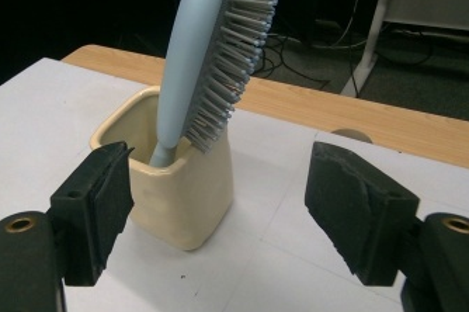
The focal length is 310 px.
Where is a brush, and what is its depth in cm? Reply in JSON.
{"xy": [222, 20], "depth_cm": 14.9}
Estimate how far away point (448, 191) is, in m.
0.263
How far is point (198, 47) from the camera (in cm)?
14.9
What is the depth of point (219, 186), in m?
0.238
